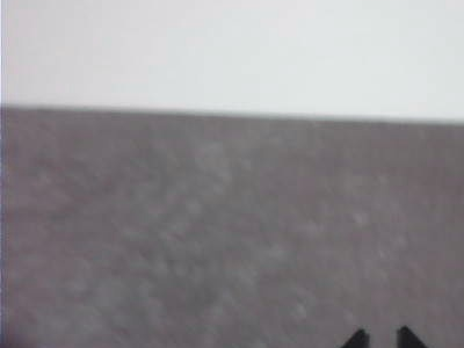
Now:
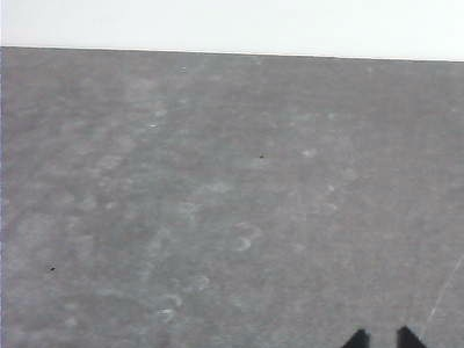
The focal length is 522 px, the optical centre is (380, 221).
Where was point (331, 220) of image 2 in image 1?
[379, 287]
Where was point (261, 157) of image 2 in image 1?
[315, 221]
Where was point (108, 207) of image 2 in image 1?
[176, 269]
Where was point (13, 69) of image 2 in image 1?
[96, 132]
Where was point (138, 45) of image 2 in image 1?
[207, 110]
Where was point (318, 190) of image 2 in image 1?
[367, 256]
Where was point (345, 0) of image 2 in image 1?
[398, 69]
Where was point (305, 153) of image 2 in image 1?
[357, 218]
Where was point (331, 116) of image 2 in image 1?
[381, 181]
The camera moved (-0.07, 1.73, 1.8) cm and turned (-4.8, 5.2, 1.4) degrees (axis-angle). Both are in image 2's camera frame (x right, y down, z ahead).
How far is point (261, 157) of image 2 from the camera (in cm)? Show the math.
Same point in image 1: (315, 221)
Lens distortion: small
With the camera's turn undone = (315, 221) rotated by (4.8, -5.2, -1.4) degrees = (265, 179)
Disparity in y = 179 - 157 = 22 px
Pixels from centre = 179 - 221 = -42 px
Depth = (focal length * move down - pixels from centre * move ahead) / disparity = (522 * 1.73 - (-42) * 1.8) / 22 = (903.06 - (-75.6)) / 22 = 978.66 / 22 = 44.5 cm
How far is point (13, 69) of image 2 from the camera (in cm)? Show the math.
Same point in image 1: (96, 132)
Lens distortion: small
With the camera's turn undone = (96, 132) rotated by (4.8, -5.2, -1.4) degrees = (22, 88)
Disparity in y = 88 - 69 = 19 px
Pixels from centre = 88 - 221 = -133 px
Depth = (focal length * move down - pixels from centre * move ahead) / disparity = (522 * 1.73 - (-133) * 1.8) / 19 = (903.06 - (-239.4)) / 19 = 1142.46 / 19 = 60.1 cm
